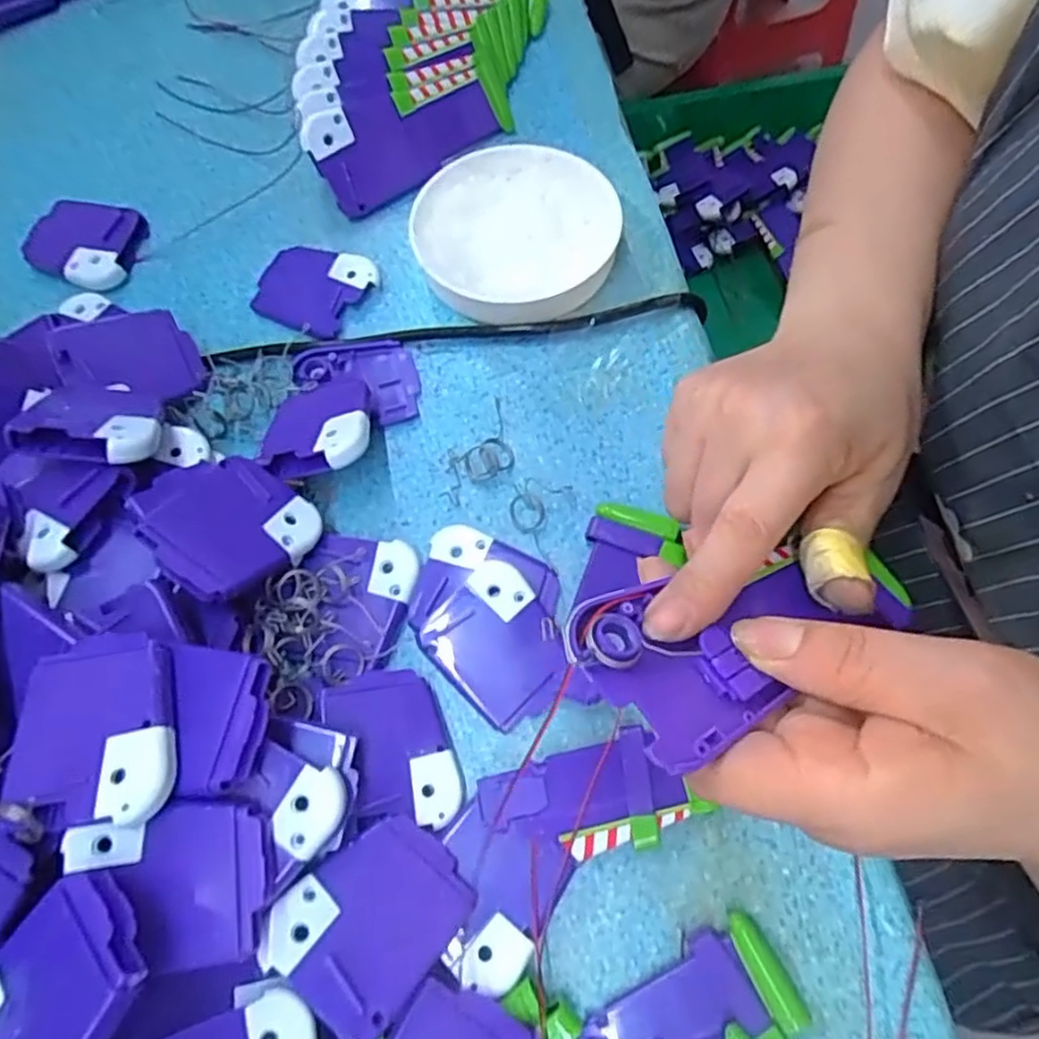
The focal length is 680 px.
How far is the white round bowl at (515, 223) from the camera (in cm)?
36.4
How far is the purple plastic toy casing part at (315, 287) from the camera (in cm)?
37.3
